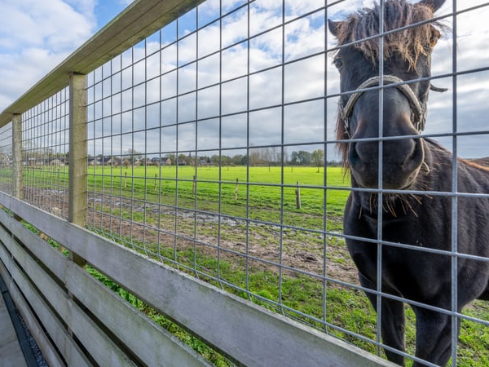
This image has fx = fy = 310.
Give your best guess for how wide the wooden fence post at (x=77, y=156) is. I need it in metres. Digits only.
0.10
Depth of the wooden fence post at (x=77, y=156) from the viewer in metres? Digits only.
1.87
